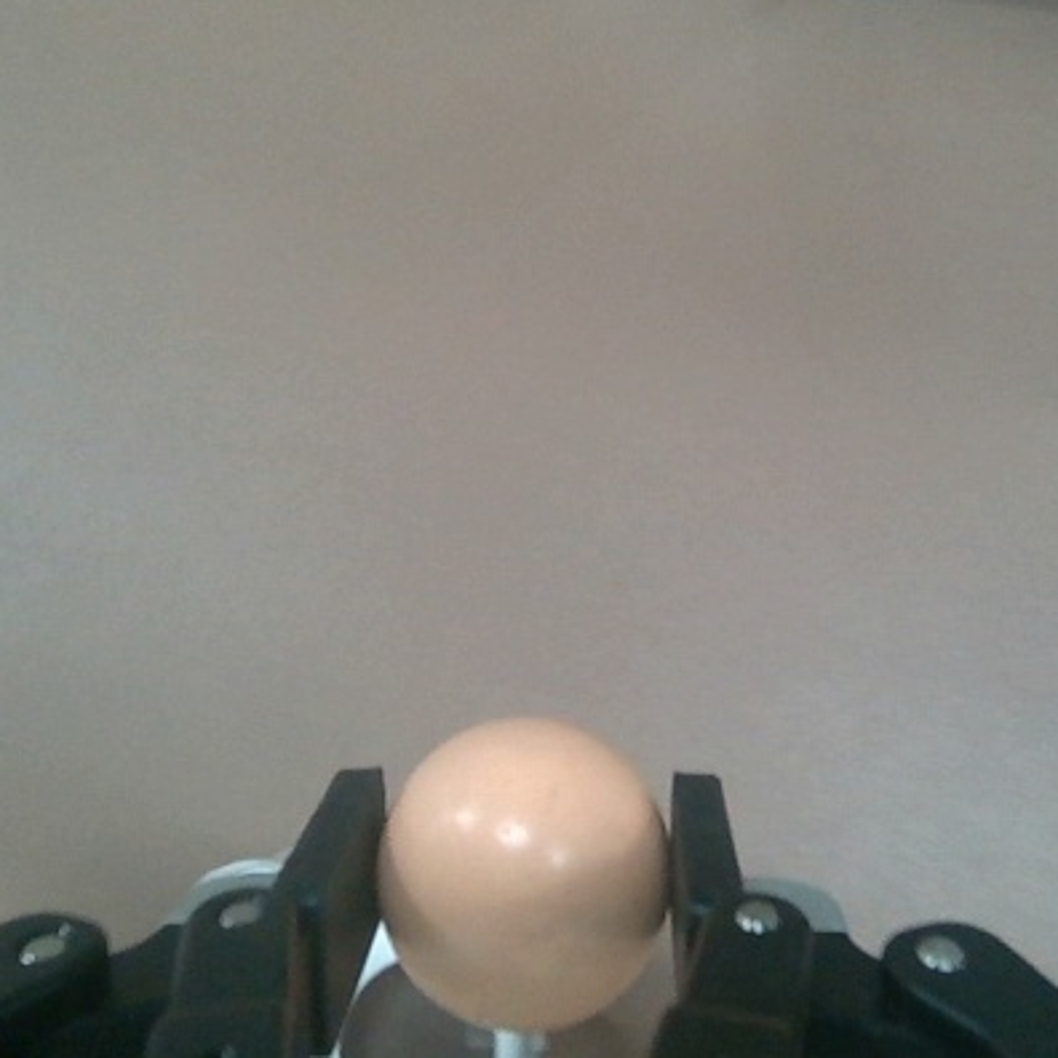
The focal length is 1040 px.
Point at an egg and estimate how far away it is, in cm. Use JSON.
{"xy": [522, 861], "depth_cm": 13.9}
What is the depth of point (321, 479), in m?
0.36
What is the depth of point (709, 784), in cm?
15.4
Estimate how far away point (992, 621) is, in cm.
30.6
